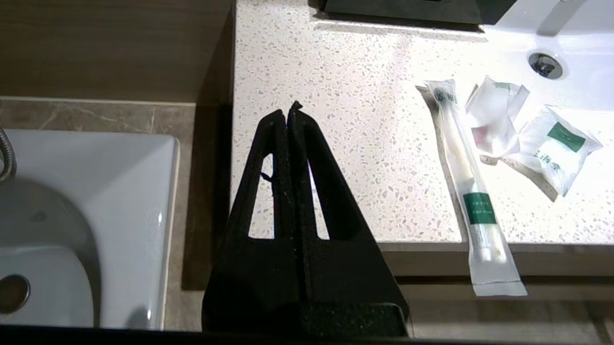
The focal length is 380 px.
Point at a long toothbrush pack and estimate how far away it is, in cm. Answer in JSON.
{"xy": [468, 183], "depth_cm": 34.3}
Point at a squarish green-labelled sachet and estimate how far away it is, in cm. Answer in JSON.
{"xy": [553, 149], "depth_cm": 36.0}
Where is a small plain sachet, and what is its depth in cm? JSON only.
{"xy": [494, 113], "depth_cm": 38.1}
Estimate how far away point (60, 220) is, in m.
0.556
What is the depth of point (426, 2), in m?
0.423
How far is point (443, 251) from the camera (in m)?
0.342
